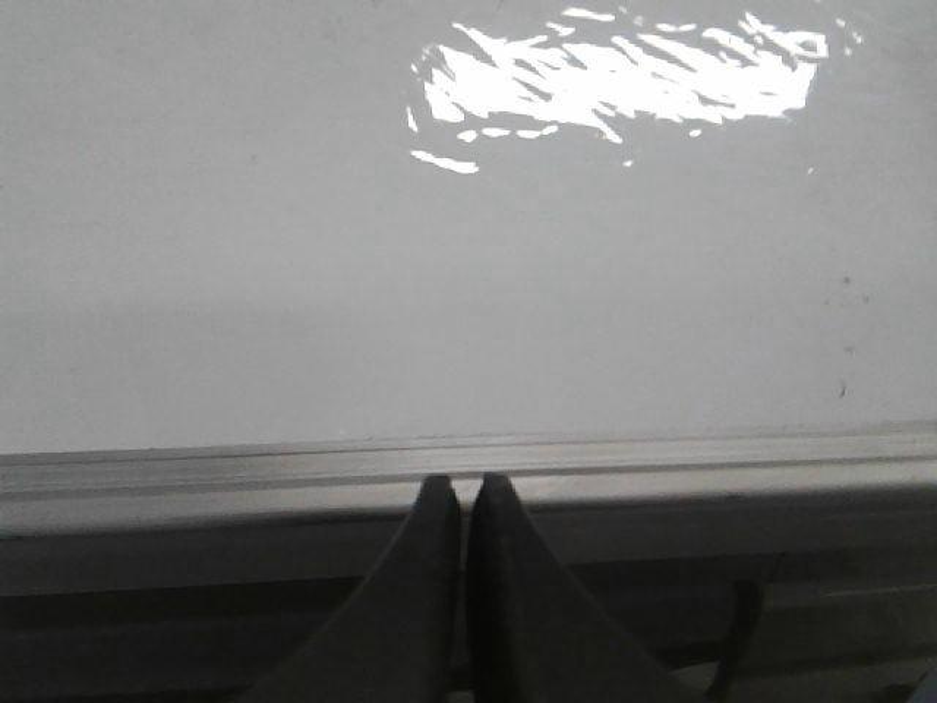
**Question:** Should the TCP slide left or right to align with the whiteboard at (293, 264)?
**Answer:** left

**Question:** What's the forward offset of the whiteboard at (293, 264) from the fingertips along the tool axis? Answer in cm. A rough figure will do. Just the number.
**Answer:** 8

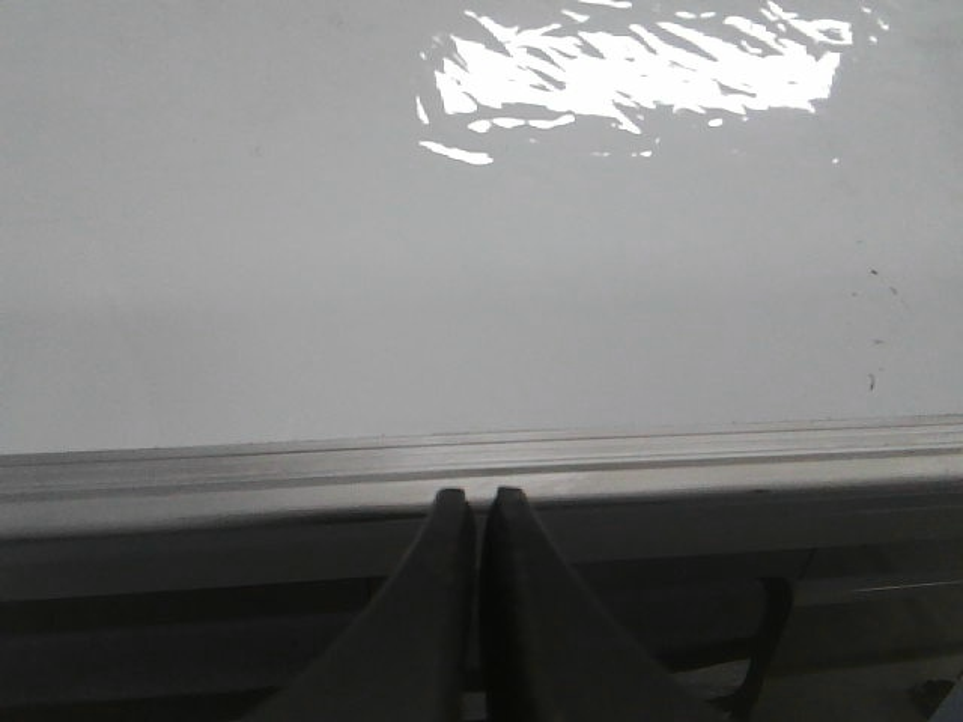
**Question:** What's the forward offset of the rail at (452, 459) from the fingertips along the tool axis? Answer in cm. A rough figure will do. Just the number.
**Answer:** 6

